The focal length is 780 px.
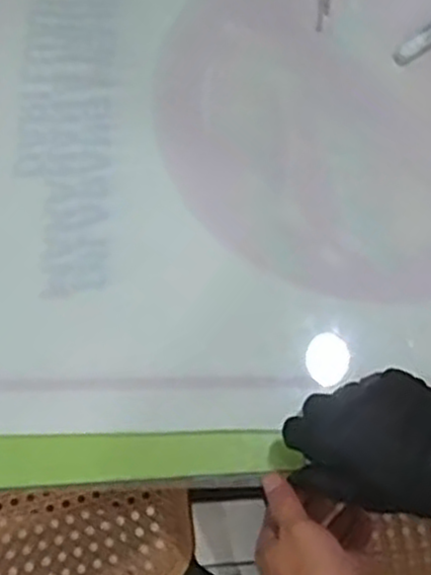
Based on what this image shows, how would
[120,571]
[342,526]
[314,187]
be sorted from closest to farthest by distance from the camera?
[342,526] < [314,187] < [120,571]

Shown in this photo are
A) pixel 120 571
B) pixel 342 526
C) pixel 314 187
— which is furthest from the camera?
pixel 120 571

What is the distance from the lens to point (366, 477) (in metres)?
0.506

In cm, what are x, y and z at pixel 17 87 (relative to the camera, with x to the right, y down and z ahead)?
(-16.8, -17.1, 66.4)

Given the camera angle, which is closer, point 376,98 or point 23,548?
point 376,98

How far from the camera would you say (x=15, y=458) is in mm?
574

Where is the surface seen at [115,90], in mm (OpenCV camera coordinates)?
(-85, -169, 663)

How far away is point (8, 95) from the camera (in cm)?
66.2

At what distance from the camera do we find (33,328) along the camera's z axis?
60.0 cm

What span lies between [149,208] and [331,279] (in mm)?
157

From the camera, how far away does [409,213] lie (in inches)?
24.93

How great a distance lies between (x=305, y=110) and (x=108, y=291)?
228 mm

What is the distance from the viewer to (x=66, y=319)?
601mm

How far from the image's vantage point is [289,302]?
0.613 metres

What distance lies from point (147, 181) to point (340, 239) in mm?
165

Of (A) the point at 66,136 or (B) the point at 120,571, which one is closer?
(A) the point at 66,136

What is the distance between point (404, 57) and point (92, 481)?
0.433 m

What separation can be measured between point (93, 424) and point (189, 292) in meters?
0.124

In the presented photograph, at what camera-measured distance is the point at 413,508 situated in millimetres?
492

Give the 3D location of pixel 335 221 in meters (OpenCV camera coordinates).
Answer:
(0.098, -0.054, 0.629)

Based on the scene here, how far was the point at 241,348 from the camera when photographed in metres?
0.608

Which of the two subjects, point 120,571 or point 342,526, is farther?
point 120,571
